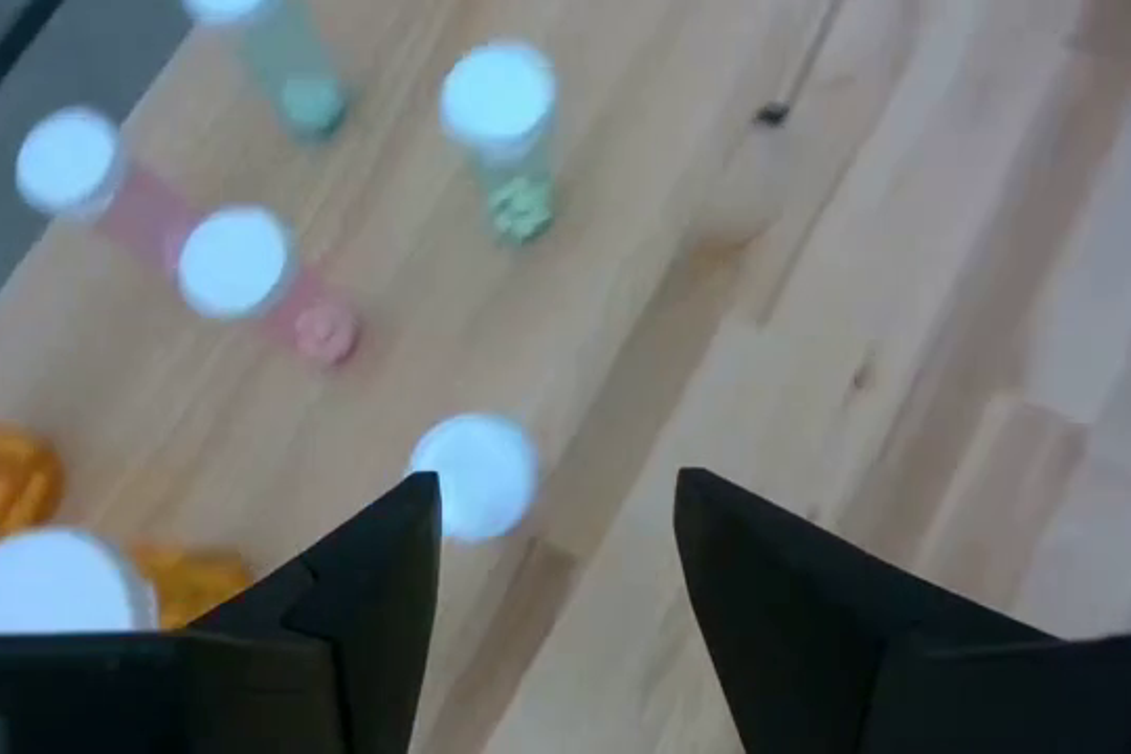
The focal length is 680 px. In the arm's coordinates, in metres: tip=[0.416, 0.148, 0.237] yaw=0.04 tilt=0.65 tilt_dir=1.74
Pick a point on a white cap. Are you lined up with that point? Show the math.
White cap: pixel (476, 449)
Where the gripper would land if lowered straight down: (563, 560)
Offset right in the picture ~ -0.016 m
Offset up in the picture ~ 0.015 m
Picture right, in the arm's axes = (cos(yaw), sin(yaw)) = (cos(0.04), sin(0.04)) = (0.999, 0.040)
Picture up, in the arm's axes = (-sin(yaw), cos(yaw)) = (-0.040, 0.999)
Move = offset right * picture right + offset up * picture up = -0.016 * (0.999, 0.040) + 0.015 * (-0.040, 0.999) = (-0.017, 0.014) m
New position = tip + move = (0.416, 0.148) + (-0.017, 0.014) = (0.399, 0.162) m
Length of the move = sqrt((-0.017)**2 + 0.014**2) = 0.022 m
Lined up (within 0.02 m)? 0.022 >= 0.02, so no
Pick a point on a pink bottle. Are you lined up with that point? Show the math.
Pink bottle: pixel (244, 275)
Where the gripper would land if lowered straight down: (563, 560)
Offset right in the picture ~ -0.071 m
Offset up in the picture ~ 0.055 m
Picture right, in the arm's axes = (cos(yaw), sin(yaw)) = (cos(0.04), sin(0.04)) = (0.999, 0.040)
Picture up, in the arm's axes = (-sin(yaw), cos(yaw)) = (-0.040, 0.999)
Move = offset right * picture right + offset up * picture up = -0.071 * (0.999, 0.040) + 0.055 * (-0.040, 0.999) = (-0.073, 0.052) m
New position = tip + move = (0.416, 0.148) + (-0.073, 0.052) = (0.343, 0.200) m
Length of the move = sqrt((-0.073)**2 + 0.052**2) = 0.090 m
Lined up (within 0.02 m)? 0.090 >= 0.02, so no
